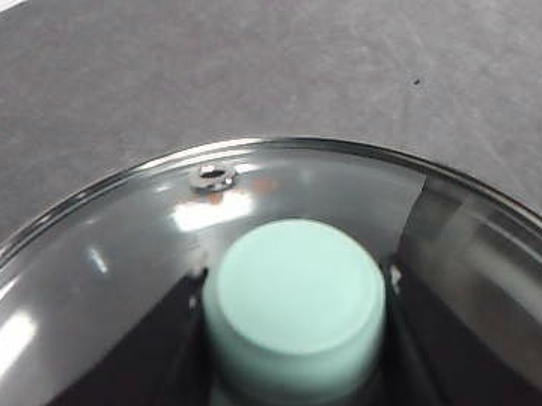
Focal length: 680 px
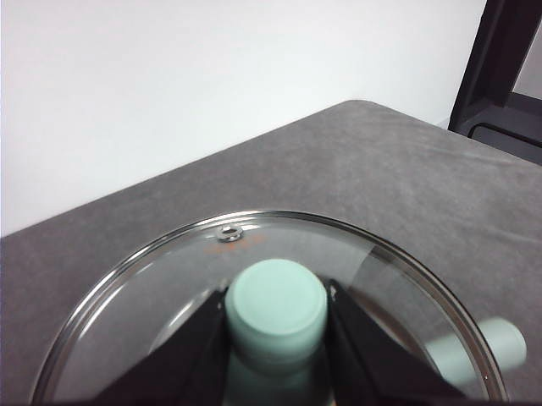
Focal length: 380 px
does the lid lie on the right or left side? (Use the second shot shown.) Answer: left
